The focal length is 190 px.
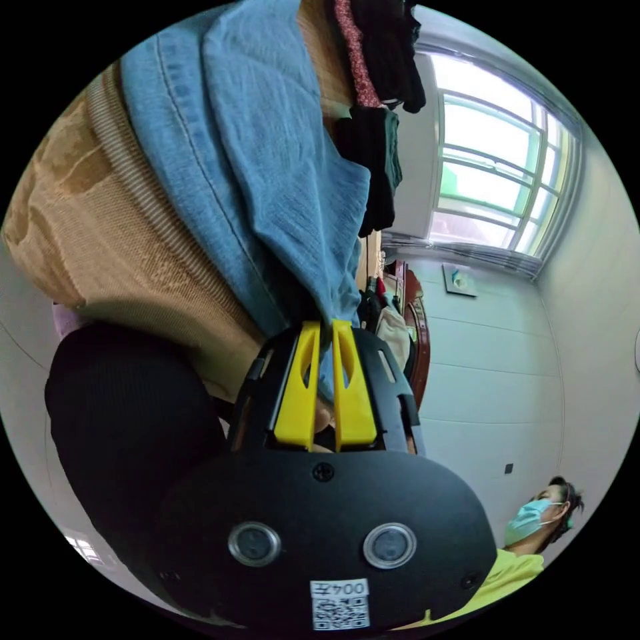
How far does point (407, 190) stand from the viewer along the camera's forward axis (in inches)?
85.85

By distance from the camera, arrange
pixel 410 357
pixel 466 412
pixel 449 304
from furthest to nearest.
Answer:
pixel 449 304
pixel 466 412
pixel 410 357

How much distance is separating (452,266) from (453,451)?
9.796 feet

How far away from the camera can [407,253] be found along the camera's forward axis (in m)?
3.168

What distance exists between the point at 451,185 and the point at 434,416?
3.246 m

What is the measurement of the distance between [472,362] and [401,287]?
1479 millimetres

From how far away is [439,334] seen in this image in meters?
2.364

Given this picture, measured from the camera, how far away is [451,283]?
2691 millimetres

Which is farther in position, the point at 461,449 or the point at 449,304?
the point at 449,304

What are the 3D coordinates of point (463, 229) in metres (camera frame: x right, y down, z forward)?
(2.477, -1.683, 2.471)

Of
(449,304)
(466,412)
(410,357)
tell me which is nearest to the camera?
(410,357)

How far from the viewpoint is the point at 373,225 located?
50.4cm

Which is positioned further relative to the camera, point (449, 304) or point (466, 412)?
point (449, 304)

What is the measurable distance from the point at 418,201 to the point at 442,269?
4.203 ft

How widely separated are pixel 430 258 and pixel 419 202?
113.5cm

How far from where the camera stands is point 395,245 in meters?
3.036

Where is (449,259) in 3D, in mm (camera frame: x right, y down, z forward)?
(2388, -1221, 2895)

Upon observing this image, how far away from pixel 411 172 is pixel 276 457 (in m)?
3.136

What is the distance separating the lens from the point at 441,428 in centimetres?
174.0

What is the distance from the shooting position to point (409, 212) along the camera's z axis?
8.154ft

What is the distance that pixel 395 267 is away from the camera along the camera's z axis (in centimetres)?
282.4

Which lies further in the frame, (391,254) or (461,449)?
(391,254)

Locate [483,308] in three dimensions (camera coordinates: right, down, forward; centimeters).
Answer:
(260.8, -27.5, 236.0)
